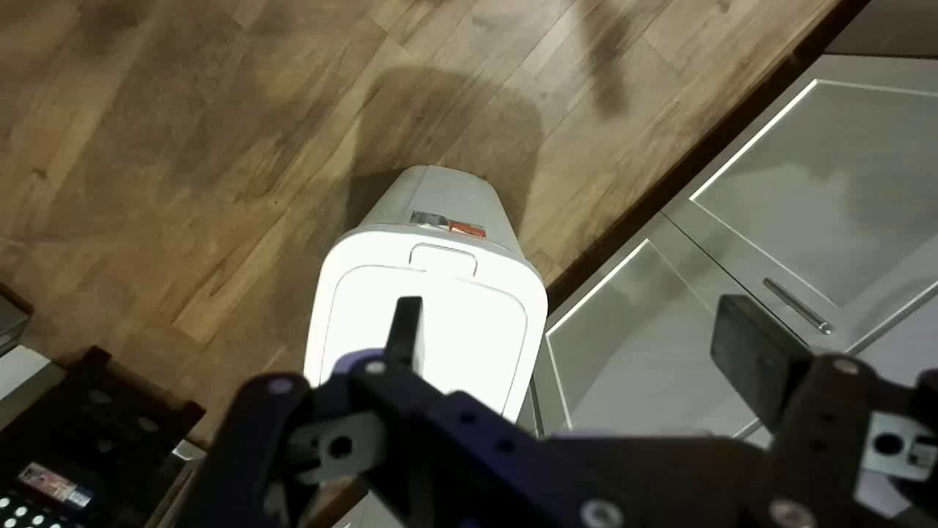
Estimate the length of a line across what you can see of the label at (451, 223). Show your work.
Actual span ≈ 11.1 cm
Edges: (411, 215), (485, 231)
Apparent span = √((485 - 411)² + (231 - 215)²) = 76 px
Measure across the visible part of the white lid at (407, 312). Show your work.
Actual span ≈ 30.6 cm
Edges: (316, 297), (540, 335)
Apparent span = √((540 - 316)² + (335 - 297)²) = 227 px
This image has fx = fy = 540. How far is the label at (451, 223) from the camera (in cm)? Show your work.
Depth = focal length × actual span / apparent span = 540 × 11.1 / 76 = 78.9 cm
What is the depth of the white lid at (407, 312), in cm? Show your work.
Depth = focal length × actual span / apparent span = 540 × 30.6 / 227 = 72.8 cm
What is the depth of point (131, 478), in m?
1.30
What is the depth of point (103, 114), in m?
1.20
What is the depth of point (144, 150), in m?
1.23
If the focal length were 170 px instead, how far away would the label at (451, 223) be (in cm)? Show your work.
Depth = focal length × actual span / apparent span = 170 × 11.1 / 76 = 24.8 cm
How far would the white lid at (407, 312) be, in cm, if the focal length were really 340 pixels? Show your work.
Depth = focal length × actual span / apparent span = 340 × 30.6 / 227 = 45.8 cm
